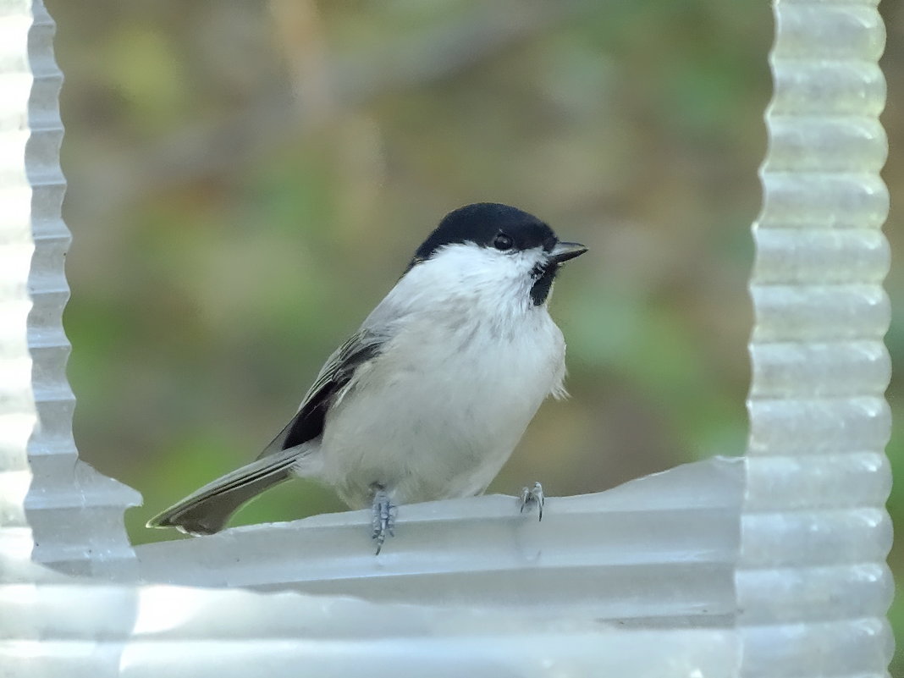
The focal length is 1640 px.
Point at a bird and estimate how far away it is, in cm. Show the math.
Position in the image: (422, 380)
Edges: (184, 531), (574, 242)
Apparent span = sqrt((574 - 184)**2 + (531 - 242)**2) = 485 px
Physical span ~ 10.6 cm
Distance = focal length * physical span / apparent span = 1640 * 10.6 / 485 = 35.8 cm
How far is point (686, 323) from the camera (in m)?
0.47
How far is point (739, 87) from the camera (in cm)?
45.3
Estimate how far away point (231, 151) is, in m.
0.49
